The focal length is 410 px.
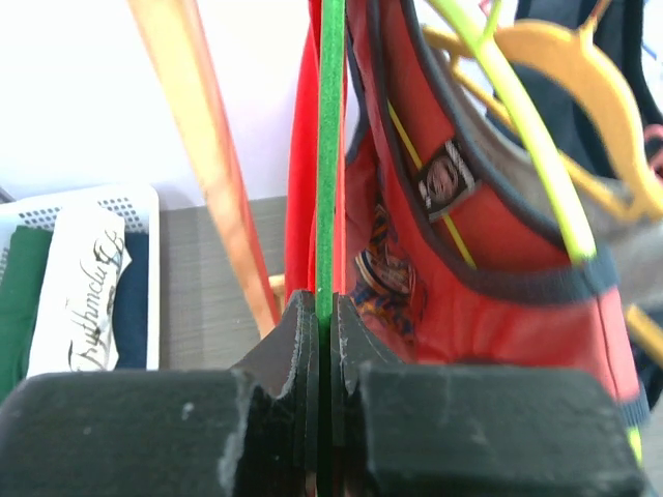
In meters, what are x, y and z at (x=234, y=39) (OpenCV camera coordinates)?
(-0.116, -0.250, 0.478)

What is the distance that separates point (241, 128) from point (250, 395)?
60.8 centimetres

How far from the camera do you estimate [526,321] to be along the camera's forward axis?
217 mm

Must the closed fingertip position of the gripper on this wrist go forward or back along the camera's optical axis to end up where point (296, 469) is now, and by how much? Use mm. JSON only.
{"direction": "back", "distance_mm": 81}

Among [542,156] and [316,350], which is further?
[542,156]

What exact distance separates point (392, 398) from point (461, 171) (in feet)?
0.716

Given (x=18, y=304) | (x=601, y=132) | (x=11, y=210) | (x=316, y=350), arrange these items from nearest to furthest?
(x=316, y=350) < (x=601, y=132) < (x=18, y=304) < (x=11, y=210)

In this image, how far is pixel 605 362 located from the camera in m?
0.188

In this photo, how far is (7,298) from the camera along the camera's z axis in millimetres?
558

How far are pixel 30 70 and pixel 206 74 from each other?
0.446m

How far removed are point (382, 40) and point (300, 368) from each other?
0.210 meters

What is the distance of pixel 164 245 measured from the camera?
69.5cm

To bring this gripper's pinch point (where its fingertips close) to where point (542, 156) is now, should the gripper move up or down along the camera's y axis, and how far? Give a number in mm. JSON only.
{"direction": "up", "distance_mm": 61}

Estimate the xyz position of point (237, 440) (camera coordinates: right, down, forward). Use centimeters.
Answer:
(-0.8, 1.6, 3.3)

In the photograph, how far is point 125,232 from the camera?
25.46 inches

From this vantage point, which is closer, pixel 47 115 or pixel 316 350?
pixel 316 350

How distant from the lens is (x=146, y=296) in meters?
0.578

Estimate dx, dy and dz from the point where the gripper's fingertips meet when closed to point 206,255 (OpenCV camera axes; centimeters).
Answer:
(-20.9, -1.1, 53.8)

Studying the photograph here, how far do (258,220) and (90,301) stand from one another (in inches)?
11.69

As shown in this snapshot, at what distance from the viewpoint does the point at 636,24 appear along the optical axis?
0.247 m

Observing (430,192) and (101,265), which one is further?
(101,265)

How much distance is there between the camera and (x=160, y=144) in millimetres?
596

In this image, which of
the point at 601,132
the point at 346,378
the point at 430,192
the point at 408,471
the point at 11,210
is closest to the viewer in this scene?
the point at 408,471

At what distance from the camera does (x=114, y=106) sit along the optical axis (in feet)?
1.731

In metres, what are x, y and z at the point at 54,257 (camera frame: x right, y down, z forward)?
(-0.391, 0.009, 0.566)

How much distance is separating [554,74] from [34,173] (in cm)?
68.4

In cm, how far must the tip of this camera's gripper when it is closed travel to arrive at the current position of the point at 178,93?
10.1
